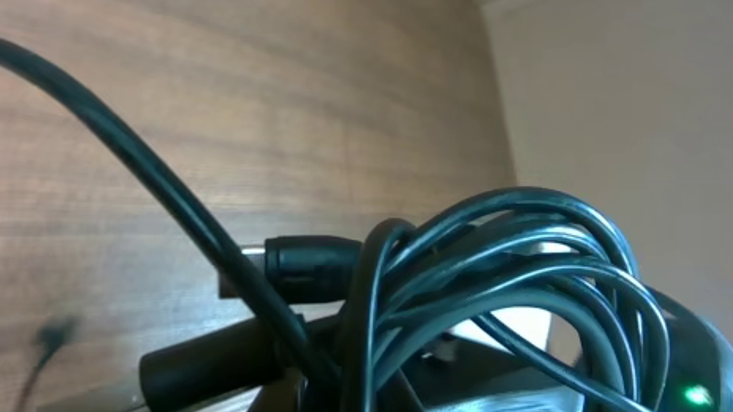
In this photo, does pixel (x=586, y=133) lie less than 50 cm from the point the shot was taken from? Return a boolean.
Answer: False
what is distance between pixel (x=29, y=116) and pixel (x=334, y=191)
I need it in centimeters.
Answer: About 27.2 cm
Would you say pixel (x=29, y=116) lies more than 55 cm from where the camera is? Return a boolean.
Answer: False
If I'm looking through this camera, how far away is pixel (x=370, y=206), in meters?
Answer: About 0.544 m
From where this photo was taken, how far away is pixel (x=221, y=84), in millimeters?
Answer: About 414 mm
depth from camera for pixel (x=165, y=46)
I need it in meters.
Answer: About 0.378 m
